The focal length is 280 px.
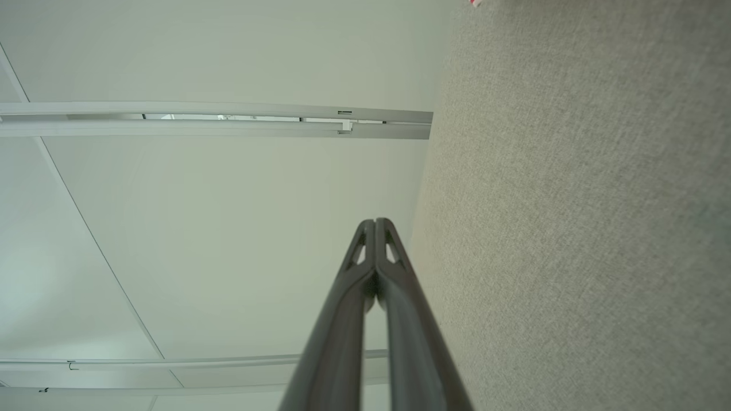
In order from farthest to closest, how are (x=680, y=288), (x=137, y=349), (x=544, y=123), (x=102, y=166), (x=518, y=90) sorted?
(x=137, y=349)
(x=102, y=166)
(x=518, y=90)
(x=544, y=123)
(x=680, y=288)

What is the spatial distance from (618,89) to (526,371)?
181 mm

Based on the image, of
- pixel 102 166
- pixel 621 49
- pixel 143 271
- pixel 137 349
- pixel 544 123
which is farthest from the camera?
pixel 137 349

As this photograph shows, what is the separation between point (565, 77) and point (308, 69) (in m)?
0.620

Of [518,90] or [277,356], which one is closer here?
[518,90]

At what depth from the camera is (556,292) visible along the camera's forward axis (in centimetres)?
16.7

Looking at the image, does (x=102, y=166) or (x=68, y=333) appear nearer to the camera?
(x=102, y=166)

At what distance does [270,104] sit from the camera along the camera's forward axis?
700 millimetres

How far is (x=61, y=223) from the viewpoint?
2.525 feet

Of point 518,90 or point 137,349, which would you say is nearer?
point 518,90

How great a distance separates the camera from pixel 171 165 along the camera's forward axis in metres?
0.747

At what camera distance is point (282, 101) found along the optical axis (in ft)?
2.302

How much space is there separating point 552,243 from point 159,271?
1103mm

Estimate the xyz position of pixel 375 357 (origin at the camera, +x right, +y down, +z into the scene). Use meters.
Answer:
(0.044, 0.683, 1.272)

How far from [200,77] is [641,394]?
83.9cm

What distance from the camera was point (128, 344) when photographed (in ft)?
3.448

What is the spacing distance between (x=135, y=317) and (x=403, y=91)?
118.2cm

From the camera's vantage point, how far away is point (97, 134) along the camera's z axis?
2.252ft

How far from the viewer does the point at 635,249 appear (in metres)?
0.124

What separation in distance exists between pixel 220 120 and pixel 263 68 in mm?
171

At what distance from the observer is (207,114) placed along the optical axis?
2.274 feet

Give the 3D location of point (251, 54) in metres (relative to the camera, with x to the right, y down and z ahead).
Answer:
(-0.261, -0.348, 0.642)

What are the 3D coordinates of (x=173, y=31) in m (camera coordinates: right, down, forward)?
(-0.424, -0.384, 0.605)
